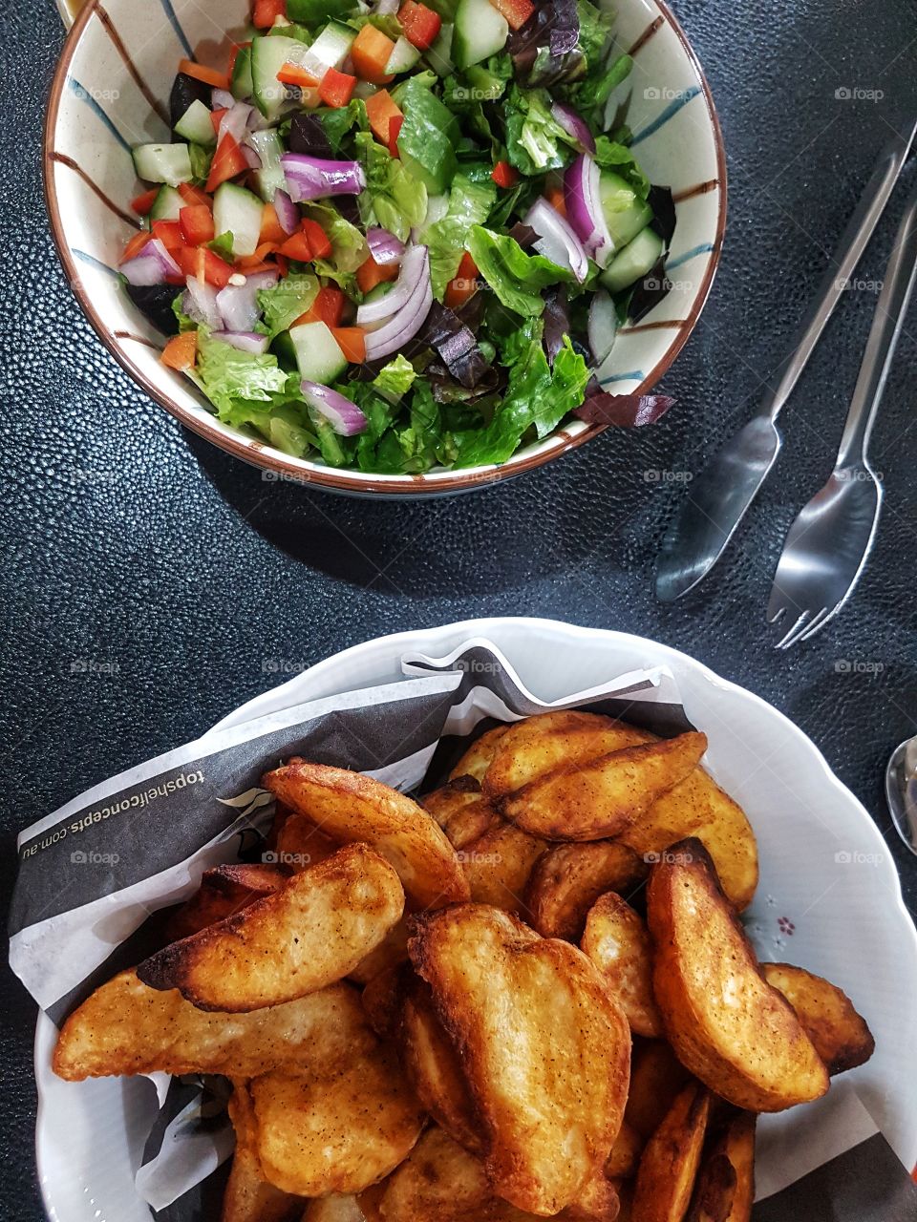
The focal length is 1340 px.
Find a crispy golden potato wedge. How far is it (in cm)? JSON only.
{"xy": [200, 1033], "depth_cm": 35.4}
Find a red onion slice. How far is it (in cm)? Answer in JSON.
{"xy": [321, 178], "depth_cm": 37.9}
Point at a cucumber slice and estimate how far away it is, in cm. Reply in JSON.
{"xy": [269, 70], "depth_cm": 37.9}
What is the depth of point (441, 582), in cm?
44.1
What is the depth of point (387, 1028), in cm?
36.7
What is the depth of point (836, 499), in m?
0.452
